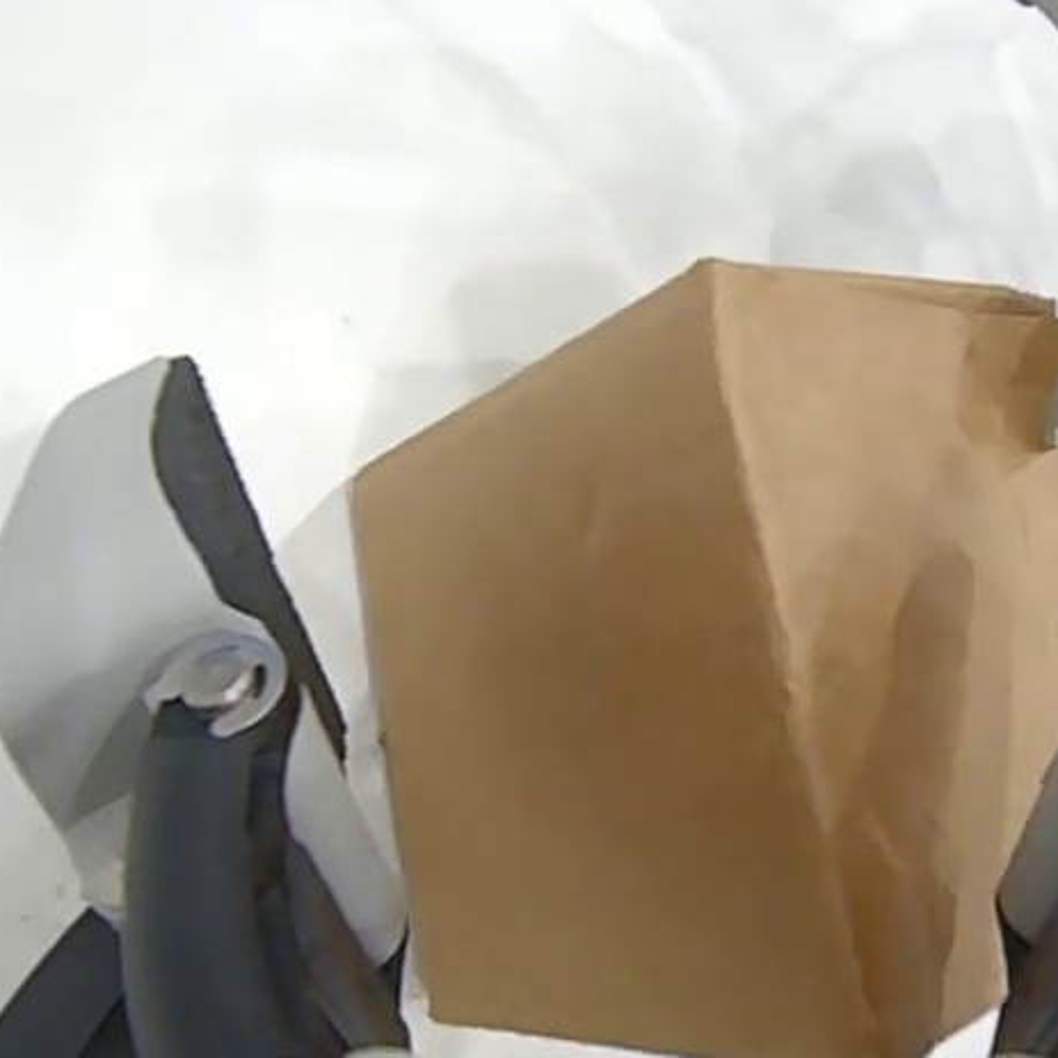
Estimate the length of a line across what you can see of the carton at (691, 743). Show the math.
Real size ≈ 8.4 cm
Opposite edges: (645, 1051), (764, 267)
Size in the image = √((764 − 645)² + (1051 − 267)²) = 793 px
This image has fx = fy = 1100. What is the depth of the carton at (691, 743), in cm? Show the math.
Distance from the camera = focal length × real size / size in the image = 1100 × 8.4 / 793 = 11.7 cm
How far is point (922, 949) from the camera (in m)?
0.108
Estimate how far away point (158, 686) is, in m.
0.083
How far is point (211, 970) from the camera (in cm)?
6.8
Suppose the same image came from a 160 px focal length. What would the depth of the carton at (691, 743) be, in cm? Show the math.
Distance from the camera = focal length × real size / size in the image = 160 × 8.4 / 793 = 1.7 cm
